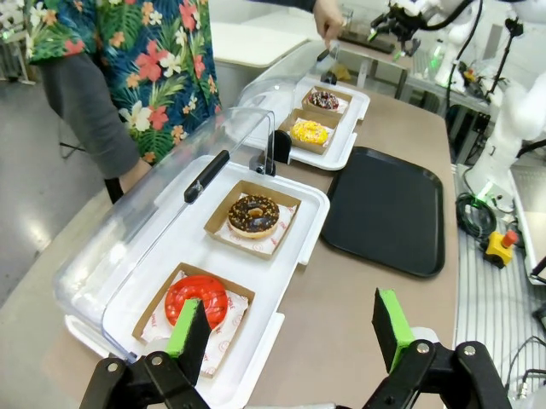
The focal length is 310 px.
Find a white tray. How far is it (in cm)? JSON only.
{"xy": [184, 242], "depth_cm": 52.9}
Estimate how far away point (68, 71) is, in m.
0.371
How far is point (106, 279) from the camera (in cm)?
29.0
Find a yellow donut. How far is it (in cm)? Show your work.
Pixel: (305, 131)
Opposite edges: (293, 127), (327, 136)
Size in the image = sqrt((327 - 293)^2 + (136 - 127)^2) = 35 px
Real size: about 8.6 cm
Depth = focal length * real size / size in the image = 310 * 8.6 / 35 = 76.2 cm
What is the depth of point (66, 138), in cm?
209.3
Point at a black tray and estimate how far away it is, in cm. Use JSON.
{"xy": [386, 216], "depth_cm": 61.9}
